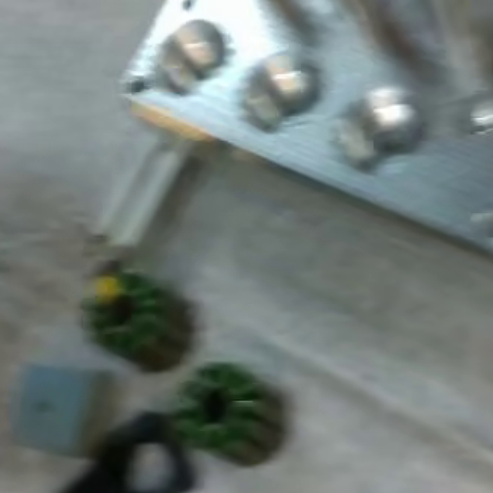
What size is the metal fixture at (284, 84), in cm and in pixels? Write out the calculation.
Actual span ≈ 3.5 cm
Edges: (245, 106), (315, 68)
Span in the image = √((315 − 245)² + (106 − 68)²) = 80 px
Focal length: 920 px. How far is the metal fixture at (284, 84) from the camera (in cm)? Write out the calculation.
Distance = focal length × actual span ÷ span in the image = 920 × 3.5 ÷ 80 = 40.2 cm
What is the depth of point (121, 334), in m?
0.420
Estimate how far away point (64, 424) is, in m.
0.429
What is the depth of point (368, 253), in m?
0.432
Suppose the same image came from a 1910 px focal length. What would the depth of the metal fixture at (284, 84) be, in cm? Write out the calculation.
Distance = focal length × actual span ÷ span in the image = 1910 × 3.5 ÷ 80 = 83.6 cm
